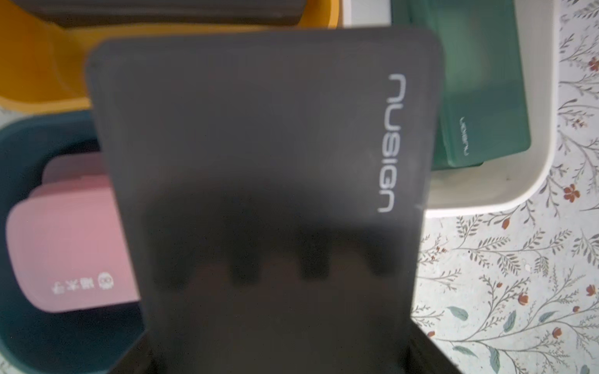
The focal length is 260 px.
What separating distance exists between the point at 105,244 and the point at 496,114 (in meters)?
0.288

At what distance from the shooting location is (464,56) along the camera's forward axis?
0.195 meters

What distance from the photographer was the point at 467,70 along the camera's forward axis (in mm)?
197

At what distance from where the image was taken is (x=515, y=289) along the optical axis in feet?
0.918

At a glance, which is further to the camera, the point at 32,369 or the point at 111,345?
the point at 111,345

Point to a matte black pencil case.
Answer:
[257, 168]

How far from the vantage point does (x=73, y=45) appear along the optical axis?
0.641 ft

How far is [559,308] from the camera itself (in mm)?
289

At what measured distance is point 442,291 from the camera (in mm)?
269

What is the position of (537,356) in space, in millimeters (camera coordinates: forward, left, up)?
(291, -248, -165)

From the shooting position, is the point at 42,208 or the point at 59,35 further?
the point at 59,35

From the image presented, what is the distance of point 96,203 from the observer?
0.540 feet

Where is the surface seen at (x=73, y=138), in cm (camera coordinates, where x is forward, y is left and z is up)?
(18.5, 16.7, 3.4)

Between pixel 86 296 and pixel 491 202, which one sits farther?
pixel 491 202

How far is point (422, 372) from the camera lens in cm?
7.1

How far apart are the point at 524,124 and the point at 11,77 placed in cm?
37.7

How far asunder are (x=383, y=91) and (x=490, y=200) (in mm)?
201

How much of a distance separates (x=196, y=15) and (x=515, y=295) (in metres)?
0.377
